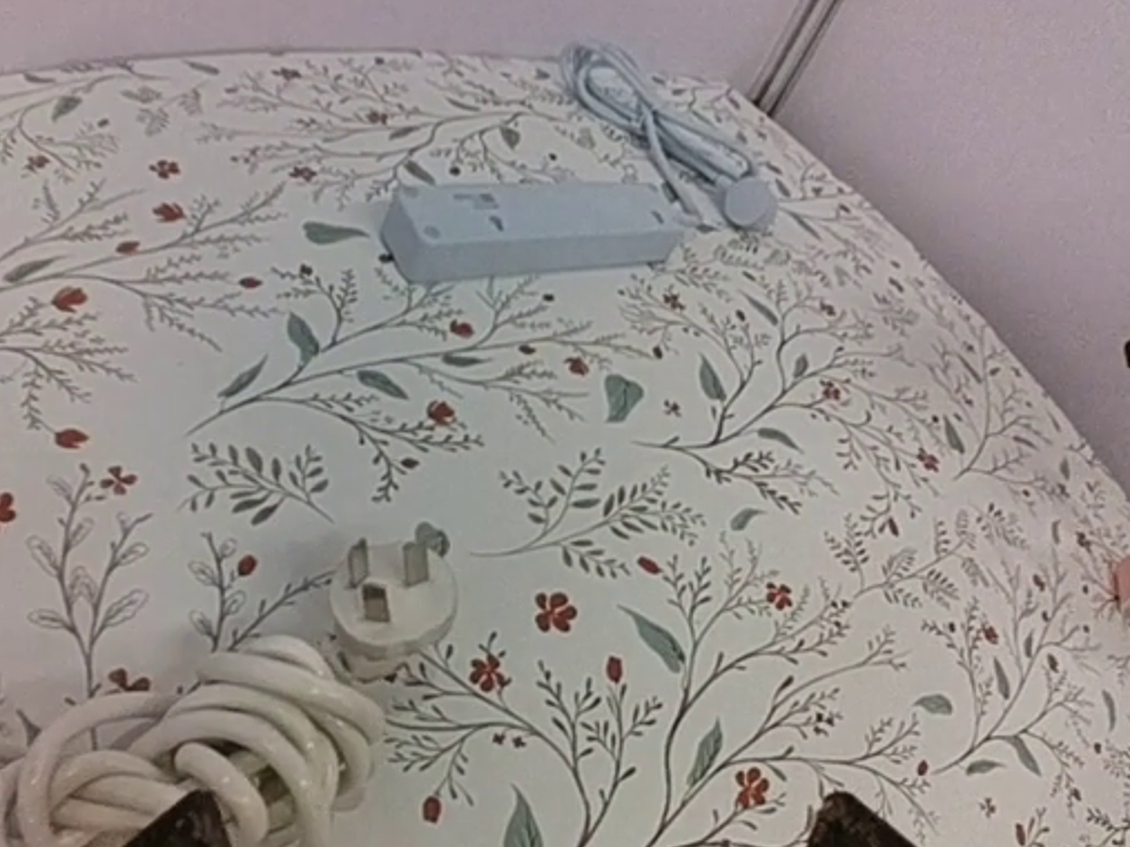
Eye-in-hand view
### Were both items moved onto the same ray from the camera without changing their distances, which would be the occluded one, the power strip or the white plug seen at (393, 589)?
the power strip

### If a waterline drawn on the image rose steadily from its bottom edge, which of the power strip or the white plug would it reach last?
the power strip

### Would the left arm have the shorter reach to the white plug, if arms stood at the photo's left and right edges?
yes

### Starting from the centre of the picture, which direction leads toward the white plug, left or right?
left

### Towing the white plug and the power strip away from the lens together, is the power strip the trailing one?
no

